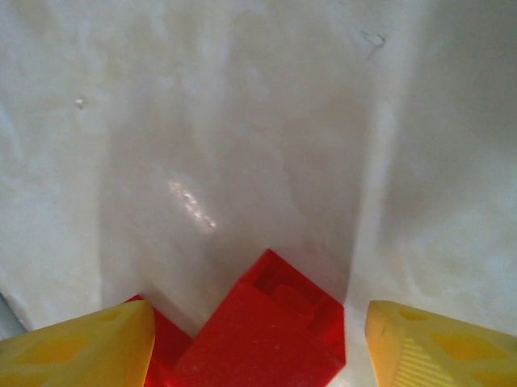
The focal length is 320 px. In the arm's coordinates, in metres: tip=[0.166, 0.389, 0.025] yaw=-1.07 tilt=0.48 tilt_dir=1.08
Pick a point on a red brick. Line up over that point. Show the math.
Red brick: at (266, 343)
Going straight down, the gripper lands at: (260, 316)
Error right in the image ~ 0.005 m
Error up in the image ~ -0.001 m
Image right, in the arm's axes = (cos(yaw), sin(yaw)) = (cos(-1.07), sin(-1.07)) = (0.480, -0.877)
Image up, in the arm's axes = (-sin(yaw), cos(yaw)) = (0.877, 0.480)
Move = error right * image right + error up * image up = 0.005 * (0.480, -0.877) + (-0.001) * (0.877, 0.480) = (0.002, -0.005) m
Goal = tip + move = (0.166, 0.389) + (0.002, -0.005) = (0.168, 0.384) m
Distance to move = sqrt(0.002**2 + (-0.005)**2) = 0.005 m
Lined up before the move (within 0.02 m)? 0.005 < 0.02, so yes
